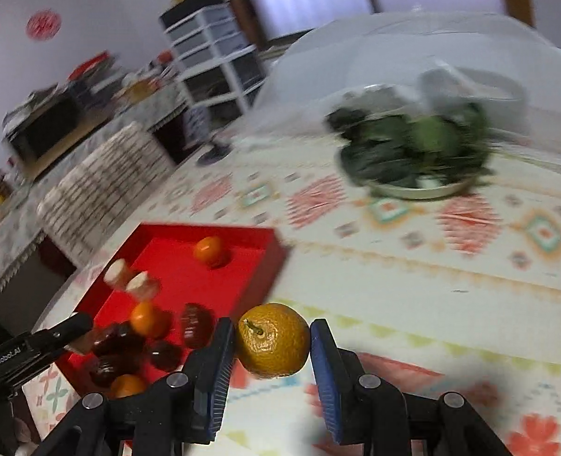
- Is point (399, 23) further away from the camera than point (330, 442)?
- yes
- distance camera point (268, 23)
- approx. 1368 millimetres
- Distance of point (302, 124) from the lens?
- approx. 474 millimetres
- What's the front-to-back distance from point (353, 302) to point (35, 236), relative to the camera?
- approx. 650 millimetres
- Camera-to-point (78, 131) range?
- approx. 1045 millimetres
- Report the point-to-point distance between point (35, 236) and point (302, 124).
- approx. 1147 millimetres
